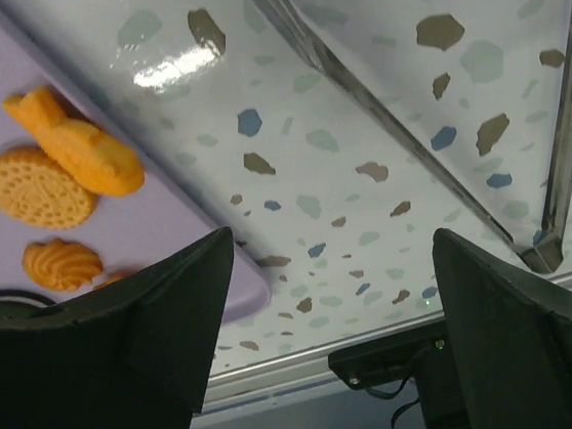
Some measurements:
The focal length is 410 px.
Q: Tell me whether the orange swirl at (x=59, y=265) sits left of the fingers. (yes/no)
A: Yes
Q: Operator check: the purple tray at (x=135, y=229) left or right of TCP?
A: Left
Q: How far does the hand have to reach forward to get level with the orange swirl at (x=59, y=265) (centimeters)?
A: Roughly 3.1 cm
